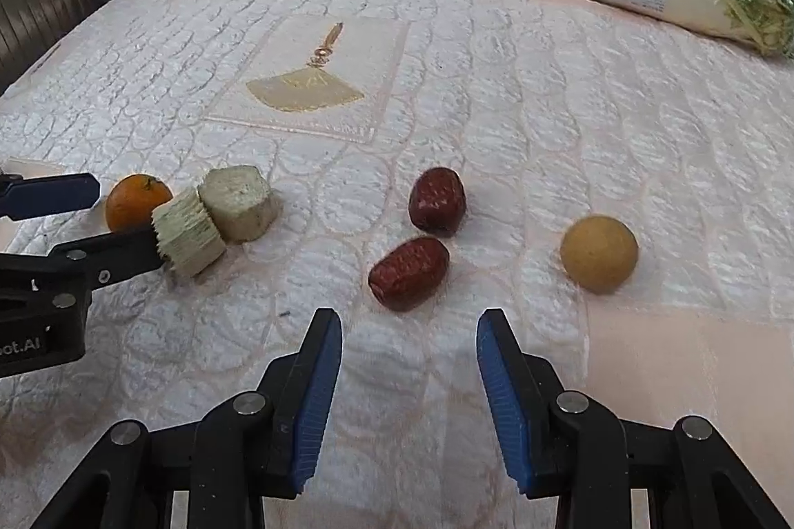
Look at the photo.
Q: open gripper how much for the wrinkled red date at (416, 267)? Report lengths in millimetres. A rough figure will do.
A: 20
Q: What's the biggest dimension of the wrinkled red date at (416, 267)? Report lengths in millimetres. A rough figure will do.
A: 29
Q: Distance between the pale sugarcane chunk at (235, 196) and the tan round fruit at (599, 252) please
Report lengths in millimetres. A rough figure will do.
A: 138
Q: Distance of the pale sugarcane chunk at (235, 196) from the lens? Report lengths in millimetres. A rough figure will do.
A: 162
